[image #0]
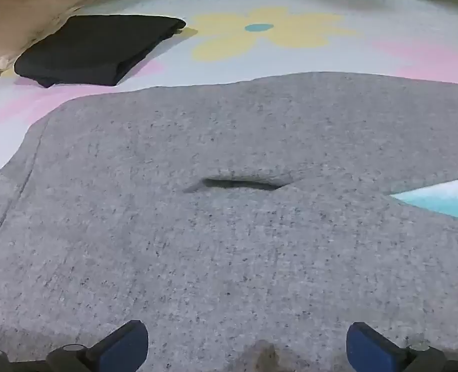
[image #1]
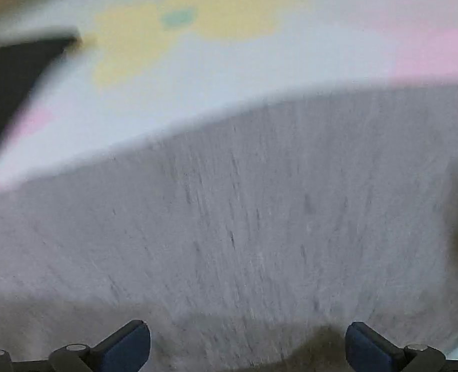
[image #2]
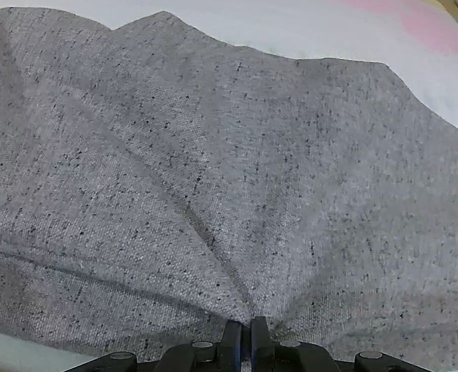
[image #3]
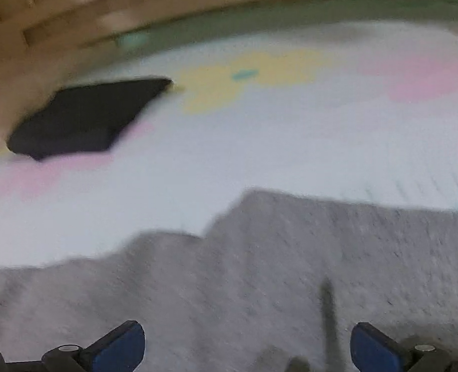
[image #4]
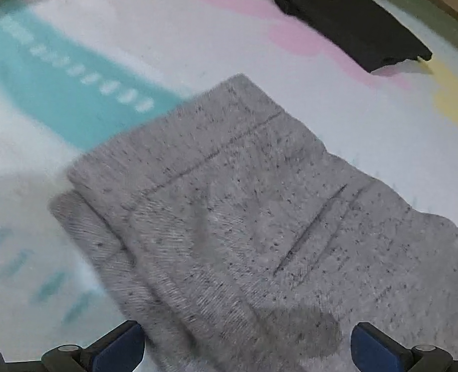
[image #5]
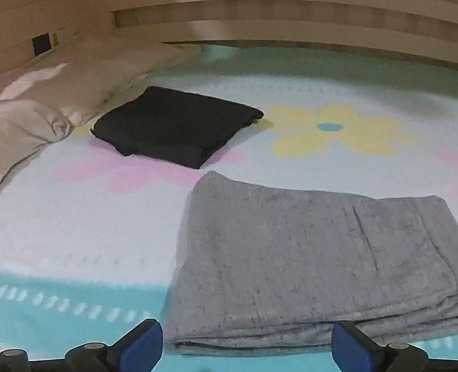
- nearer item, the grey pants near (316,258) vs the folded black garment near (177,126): The grey pants
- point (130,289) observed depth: 35 centimetres
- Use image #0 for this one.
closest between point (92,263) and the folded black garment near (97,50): Point (92,263)
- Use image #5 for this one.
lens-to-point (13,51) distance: 85 centimetres
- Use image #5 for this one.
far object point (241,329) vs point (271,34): Point (271,34)
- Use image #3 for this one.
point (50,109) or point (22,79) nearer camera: Point (50,109)
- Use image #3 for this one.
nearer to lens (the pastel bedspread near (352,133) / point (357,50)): The pastel bedspread near (352,133)
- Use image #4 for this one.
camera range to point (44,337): 16 centimetres
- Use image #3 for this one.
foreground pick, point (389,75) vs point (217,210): Point (217,210)
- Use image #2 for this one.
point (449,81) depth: 39 centimetres
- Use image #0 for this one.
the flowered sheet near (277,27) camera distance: 69 centimetres
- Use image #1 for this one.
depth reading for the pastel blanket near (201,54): 42 centimetres
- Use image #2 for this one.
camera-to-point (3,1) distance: 30 centimetres
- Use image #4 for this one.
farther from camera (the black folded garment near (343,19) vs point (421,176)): The black folded garment near (343,19)
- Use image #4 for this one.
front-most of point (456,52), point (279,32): Point (279,32)
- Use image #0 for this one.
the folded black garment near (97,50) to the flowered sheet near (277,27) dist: 34 centimetres
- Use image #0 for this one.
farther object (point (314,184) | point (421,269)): Point (314,184)
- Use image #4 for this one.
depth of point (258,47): 40 centimetres
